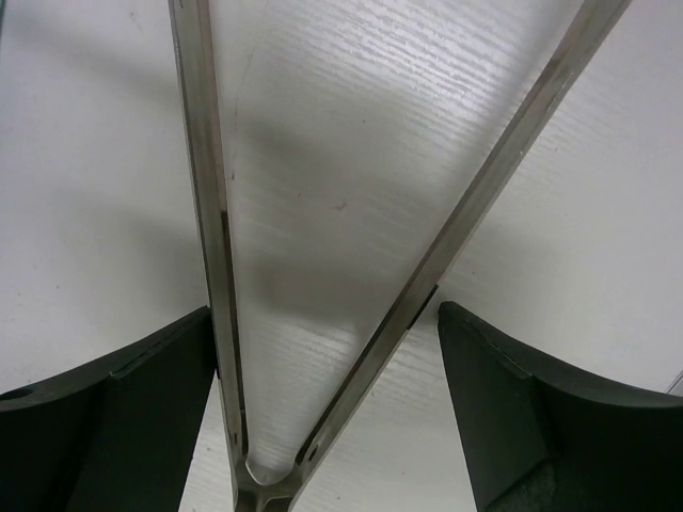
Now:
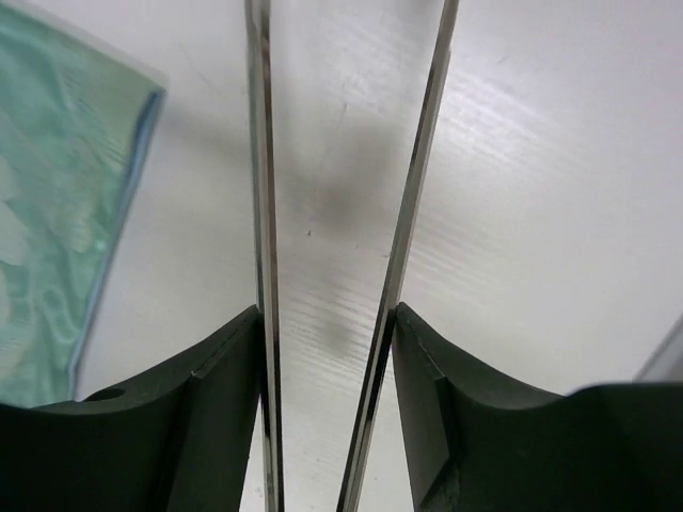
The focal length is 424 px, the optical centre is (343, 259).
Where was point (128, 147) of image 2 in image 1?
out of view
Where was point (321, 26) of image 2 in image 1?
out of view
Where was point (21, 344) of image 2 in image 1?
out of view
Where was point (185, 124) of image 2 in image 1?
[39, 16]
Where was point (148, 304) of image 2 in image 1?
[25, 278]
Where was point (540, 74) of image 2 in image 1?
out of view
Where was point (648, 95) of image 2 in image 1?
out of view
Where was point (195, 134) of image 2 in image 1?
[57, 33]
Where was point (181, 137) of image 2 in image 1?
[38, 37]
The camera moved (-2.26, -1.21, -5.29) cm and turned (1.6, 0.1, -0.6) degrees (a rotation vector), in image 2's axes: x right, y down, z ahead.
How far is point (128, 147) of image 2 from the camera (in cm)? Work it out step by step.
In image 1: out of view, so can't triangulate
Depth: about 17.6 cm
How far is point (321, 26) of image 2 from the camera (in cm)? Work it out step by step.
In image 1: out of view, so can't triangulate
Depth: about 16.6 cm
